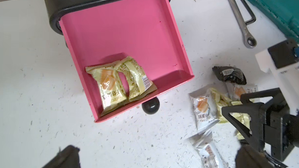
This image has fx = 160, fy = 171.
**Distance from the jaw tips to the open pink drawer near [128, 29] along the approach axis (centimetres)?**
That'd be 22.3 cm.

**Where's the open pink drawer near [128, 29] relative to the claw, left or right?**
Left, no doubt.

